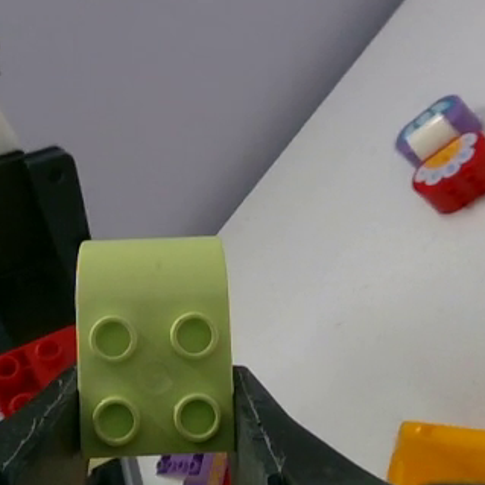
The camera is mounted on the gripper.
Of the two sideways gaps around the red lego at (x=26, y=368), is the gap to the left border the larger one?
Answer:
no
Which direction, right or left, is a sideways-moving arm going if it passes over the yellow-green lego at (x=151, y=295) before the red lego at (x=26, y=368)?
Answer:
left
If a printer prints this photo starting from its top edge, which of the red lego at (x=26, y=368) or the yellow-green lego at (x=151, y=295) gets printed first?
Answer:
the yellow-green lego
